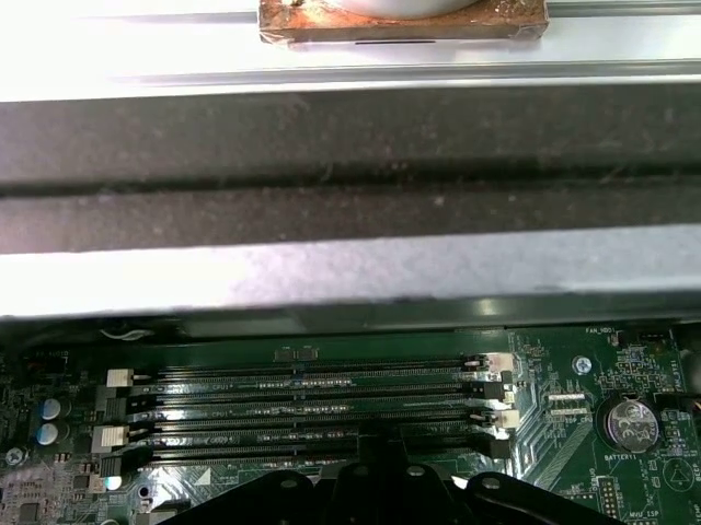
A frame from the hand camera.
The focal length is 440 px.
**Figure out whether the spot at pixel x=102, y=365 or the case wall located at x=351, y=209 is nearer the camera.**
The case wall located at x=351, y=209, by the look of it.

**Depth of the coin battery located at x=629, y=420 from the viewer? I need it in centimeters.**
The coin battery located at x=629, y=420 sits about 17.0 centimeters away.

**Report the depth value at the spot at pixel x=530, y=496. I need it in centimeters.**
Estimated at 8.1 centimeters.

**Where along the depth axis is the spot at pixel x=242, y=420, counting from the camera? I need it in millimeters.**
That's 172 millimeters.

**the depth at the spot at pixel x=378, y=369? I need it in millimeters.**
178 millimeters, roughly.

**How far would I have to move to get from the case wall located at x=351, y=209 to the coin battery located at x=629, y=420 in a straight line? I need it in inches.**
About 7.3 inches apart.

